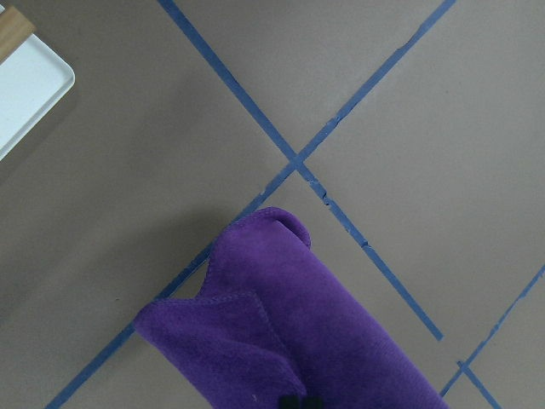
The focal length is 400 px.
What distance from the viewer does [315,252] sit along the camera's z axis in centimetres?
42.1

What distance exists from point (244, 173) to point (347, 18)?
0.592 ft

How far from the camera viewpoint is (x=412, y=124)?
437 millimetres

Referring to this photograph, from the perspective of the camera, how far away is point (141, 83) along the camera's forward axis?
32.4 centimetres

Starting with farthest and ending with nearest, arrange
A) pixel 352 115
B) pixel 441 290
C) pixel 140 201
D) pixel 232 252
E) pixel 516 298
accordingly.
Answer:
pixel 516 298
pixel 441 290
pixel 352 115
pixel 140 201
pixel 232 252

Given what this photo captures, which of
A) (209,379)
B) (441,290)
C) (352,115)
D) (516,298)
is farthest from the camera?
(516,298)

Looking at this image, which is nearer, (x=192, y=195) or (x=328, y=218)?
(x=192, y=195)

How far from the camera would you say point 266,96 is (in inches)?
14.44

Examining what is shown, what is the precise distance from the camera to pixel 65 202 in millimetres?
320

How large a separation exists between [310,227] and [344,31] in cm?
19.5

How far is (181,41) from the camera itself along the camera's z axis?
329 millimetres

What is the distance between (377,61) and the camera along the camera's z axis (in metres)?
0.41

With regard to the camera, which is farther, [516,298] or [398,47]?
[516,298]

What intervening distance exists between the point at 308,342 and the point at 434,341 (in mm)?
330

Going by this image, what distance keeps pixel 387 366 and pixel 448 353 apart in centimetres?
34.8

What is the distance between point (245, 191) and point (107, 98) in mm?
142

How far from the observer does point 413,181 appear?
0.45 metres

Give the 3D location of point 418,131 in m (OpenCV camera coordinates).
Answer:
(0.162, -0.084, 0.442)

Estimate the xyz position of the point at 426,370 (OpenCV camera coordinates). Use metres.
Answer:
(0.203, 0.217, 0.525)

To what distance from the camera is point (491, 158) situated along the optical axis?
49.5cm

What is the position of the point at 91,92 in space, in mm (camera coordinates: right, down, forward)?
(-143, -90, 311)

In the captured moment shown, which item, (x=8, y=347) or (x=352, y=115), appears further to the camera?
(x=352, y=115)

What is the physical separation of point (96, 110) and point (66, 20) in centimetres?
6.7
